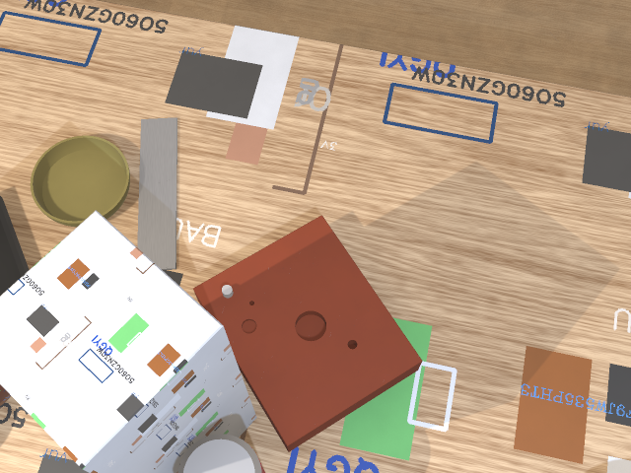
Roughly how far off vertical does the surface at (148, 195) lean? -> 90°
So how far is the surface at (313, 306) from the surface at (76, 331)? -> 11 inches
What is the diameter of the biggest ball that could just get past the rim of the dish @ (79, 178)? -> 3 inches
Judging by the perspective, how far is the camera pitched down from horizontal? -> 67°
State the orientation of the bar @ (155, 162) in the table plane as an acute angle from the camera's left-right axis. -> 87°
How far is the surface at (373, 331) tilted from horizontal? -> 0°
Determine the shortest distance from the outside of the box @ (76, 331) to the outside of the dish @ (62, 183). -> 5 inches
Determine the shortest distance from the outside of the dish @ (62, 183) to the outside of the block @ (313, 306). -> 4 inches
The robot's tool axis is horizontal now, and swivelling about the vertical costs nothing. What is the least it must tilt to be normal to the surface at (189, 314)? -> 90°
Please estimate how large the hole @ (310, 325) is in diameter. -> 1 inch
